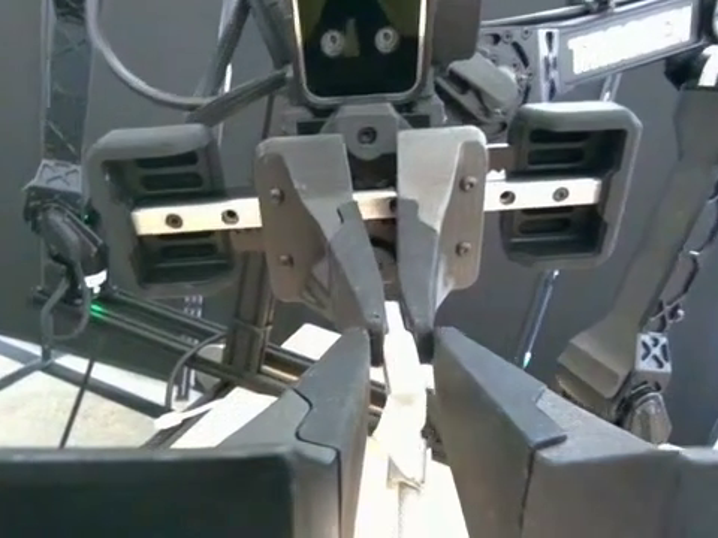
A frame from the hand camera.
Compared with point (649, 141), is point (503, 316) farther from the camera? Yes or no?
yes
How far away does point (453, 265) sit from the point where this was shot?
I'd say 174 millimeters.
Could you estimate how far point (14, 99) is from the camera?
About 1554 millimeters.
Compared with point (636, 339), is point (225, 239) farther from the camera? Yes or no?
no
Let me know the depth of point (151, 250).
It's about 189 millimeters away.
